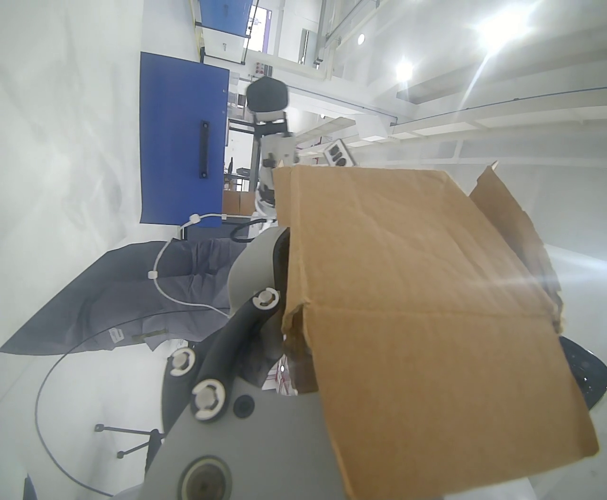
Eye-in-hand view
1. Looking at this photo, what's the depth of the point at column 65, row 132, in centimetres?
23.4 cm
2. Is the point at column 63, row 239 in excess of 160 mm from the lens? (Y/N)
Y
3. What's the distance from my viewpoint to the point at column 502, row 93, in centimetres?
389.9 cm
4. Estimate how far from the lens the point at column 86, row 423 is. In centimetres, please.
136.4 cm
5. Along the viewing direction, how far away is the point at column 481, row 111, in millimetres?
4395 mm
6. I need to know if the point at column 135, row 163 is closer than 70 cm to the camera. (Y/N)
Y
